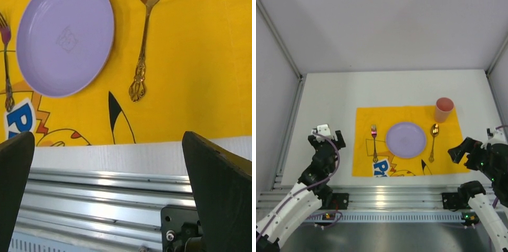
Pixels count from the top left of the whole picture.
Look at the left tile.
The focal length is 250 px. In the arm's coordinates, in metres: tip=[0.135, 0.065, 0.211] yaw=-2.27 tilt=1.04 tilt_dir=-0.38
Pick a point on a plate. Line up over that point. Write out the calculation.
Plate: at (66, 34)
Spot straight below the gripper: (182, 128)
Offset right in the picture ≈ -0.190 m
Offset up in the picture ≈ 0.155 m
Picture right, in the arm's axes = (cos(yaw), sin(yaw)) = (cos(-2.27), sin(-2.27)) = (-0.644, -0.765)
Picture up, in the arm's axes = (-sin(yaw), cos(yaw)) = (0.765, -0.644)
Move = offset right × picture right + offset up × picture up = -0.190 × (-0.644, -0.765) + 0.155 × (0.765, -0.644) = (0.241, 0.046) m
Goal = tip + move = (0.135, 0.065) + (0.241, 0.046) = (0.376, 0.111) m
Length of the move = √(0.241² + 0.046²) = 0.245 m
Lined up already (within 0.02 m)? 0.245 ≥ 0.02, so no
